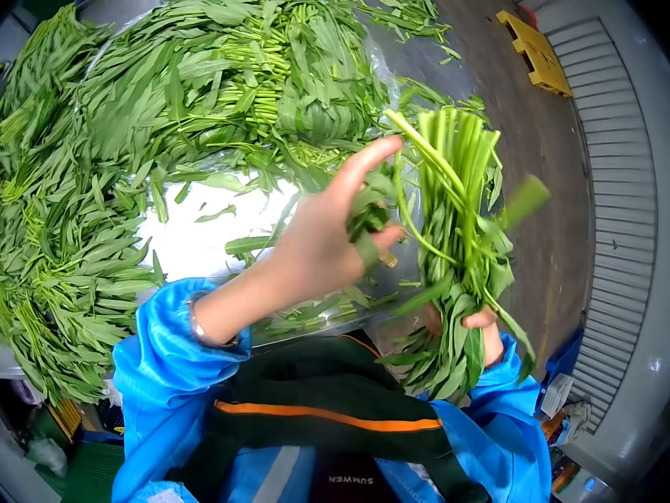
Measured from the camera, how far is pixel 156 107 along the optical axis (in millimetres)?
273

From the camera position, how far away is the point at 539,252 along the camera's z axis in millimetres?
1766

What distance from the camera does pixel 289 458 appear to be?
153 mm

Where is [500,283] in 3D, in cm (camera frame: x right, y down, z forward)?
(17.6, 3.2, 23.1)

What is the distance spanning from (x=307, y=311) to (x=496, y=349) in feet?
1.144

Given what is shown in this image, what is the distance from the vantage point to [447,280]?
0.729 feet

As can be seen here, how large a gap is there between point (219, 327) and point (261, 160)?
0.278m

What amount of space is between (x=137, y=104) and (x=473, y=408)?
0.710 meters

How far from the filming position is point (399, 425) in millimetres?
210

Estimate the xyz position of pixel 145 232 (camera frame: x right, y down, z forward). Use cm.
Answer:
(-35.9, -4.0, 39.3)

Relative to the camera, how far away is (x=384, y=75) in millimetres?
456

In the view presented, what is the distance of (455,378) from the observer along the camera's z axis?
254 mm

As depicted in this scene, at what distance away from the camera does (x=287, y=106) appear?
348mm

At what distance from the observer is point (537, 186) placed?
1658 millimetres

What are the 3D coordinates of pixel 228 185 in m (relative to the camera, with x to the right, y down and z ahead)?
(-0.186, -0.117, 0.417)

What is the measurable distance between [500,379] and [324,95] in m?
0.486
